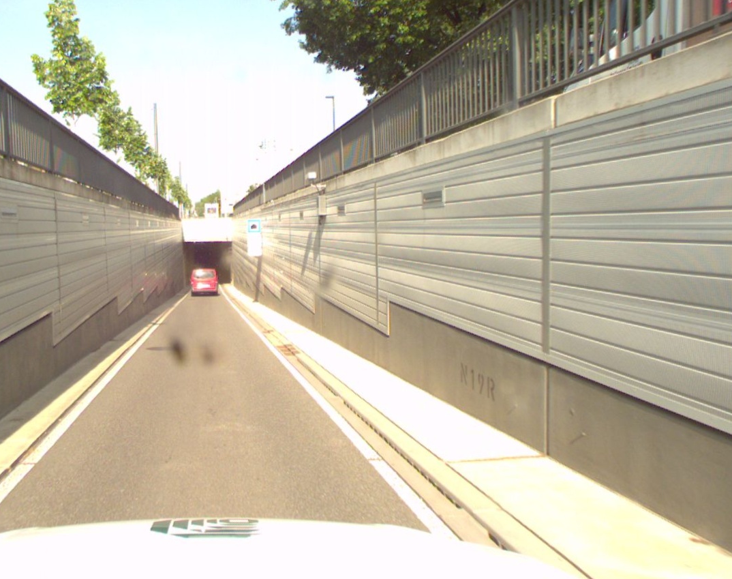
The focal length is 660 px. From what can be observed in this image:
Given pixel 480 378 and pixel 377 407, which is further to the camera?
pixel 377 407

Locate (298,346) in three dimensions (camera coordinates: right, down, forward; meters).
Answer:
(-1.50, 1.13, 13.45)

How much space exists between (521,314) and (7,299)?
205 inches

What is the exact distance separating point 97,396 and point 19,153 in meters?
3.41

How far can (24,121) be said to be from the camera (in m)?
8.35

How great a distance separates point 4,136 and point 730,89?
7186mm

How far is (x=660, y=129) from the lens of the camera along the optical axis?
4.31 meters

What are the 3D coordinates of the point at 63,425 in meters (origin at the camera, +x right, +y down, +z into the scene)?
(-3.14, 1.40, 6.32)

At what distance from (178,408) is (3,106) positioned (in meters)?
4.29

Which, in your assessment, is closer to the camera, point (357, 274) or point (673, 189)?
point (673, 189)

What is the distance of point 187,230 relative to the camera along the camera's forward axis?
62329 mm

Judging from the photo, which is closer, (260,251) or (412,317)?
(412,317)

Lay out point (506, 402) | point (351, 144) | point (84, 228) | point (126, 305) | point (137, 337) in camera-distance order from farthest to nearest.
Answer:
point (126, 305), point (137, 337), point (351, 144), point (84, 228), point (506, 402)

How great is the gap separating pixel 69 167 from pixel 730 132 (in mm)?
10469

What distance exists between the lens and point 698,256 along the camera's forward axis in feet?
13.5

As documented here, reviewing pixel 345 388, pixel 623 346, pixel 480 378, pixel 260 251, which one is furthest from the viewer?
pixel 260 251

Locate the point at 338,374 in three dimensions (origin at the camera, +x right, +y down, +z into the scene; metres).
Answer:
(-0.52, 1.21, 9.84)

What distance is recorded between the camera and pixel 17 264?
278 inches

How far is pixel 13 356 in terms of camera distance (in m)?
6.74

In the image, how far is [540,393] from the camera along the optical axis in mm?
5810

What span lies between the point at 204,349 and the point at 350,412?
651 centimetres

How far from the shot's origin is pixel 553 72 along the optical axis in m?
5.77

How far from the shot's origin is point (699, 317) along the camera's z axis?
412cm
